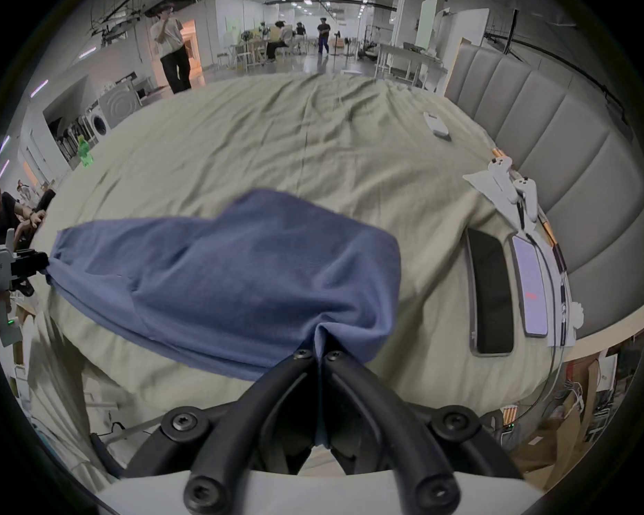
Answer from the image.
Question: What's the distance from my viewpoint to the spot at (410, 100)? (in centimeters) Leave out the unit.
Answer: 47.2

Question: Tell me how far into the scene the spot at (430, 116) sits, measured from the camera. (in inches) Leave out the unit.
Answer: 15.8

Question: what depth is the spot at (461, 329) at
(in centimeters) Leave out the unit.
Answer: 16.2

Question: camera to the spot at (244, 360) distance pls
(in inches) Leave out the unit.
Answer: 5.2

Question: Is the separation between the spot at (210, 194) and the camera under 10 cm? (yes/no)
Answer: no

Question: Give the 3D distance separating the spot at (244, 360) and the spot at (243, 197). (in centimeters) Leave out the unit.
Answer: 17.7

